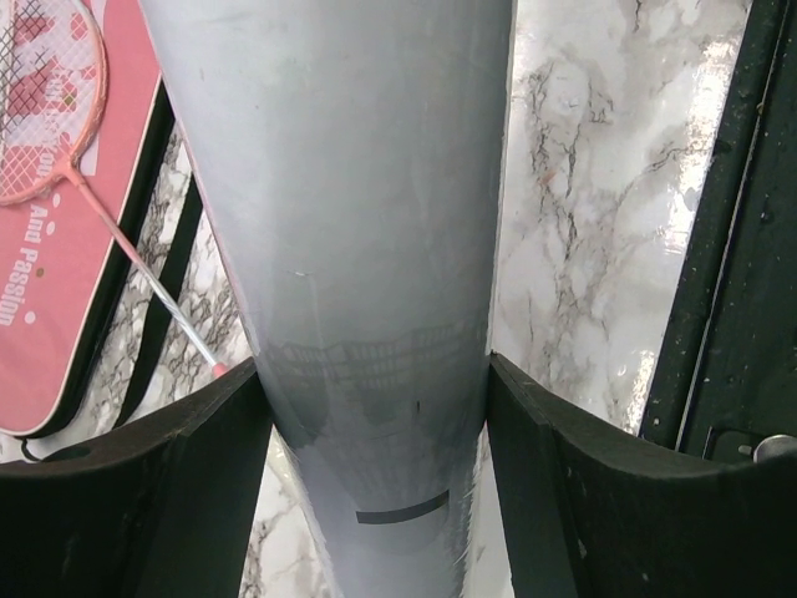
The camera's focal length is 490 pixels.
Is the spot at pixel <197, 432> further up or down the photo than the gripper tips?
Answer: down
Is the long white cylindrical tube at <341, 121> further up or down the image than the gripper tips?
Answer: up
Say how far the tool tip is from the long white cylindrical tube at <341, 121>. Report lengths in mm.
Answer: 89
